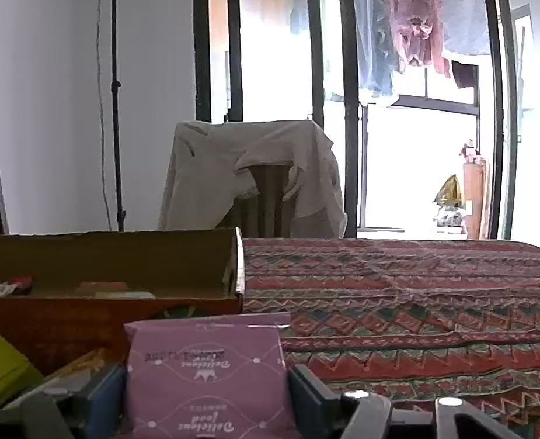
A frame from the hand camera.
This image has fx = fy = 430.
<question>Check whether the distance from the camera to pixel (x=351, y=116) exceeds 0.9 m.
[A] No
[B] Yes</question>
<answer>B</answer>
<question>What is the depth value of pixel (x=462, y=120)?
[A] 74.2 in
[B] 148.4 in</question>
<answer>B</answer>
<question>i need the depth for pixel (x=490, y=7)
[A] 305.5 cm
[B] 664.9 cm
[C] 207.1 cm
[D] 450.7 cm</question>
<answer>C</answer>
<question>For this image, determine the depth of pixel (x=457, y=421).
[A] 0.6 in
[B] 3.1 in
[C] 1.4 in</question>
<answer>B</answer>
